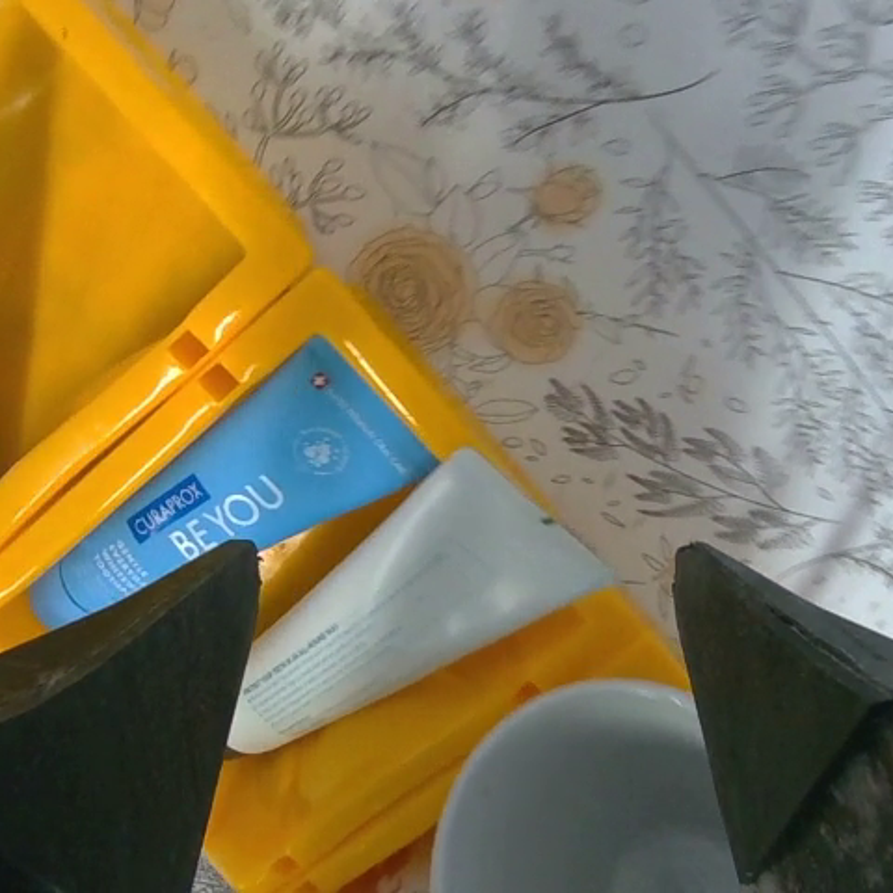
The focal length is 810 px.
### Would the gripper have to move left or right to meet the blue tube at pixel 311,451? Use a full sentence.
To bring the tool in line with the blue tube at pixel 311,451, nudge it left.

### Report the depth value at the yellow bin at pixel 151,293. Use a full sentence.
The camera's distance to the yellow bin comes out to 0.246m.

### From the fingertips, how far forward (along the gripper axis) is the white tube at pixel 469,562? Use a full sentence.
Along the gripper's pointing direction, the white tube at pixel 469,562 lies ahead of the fingertips by 0.023m.

### After going 0.1m forward, am I still short of the blue tube at pixel 311,451?
no

### The gripper needs to line up with the white tube at pixel 469,562; what side-to-side move does that take? Use a full sentence.
The left/right displacement of the white tube at pixel 469,562 relative to the tool tip is 0.001m right.

### how much to nudge the hand left or right for the yellow bin
Use a full sentence.
The side-to-side move that centers the gripper on the yellow bin is 0.096m left.

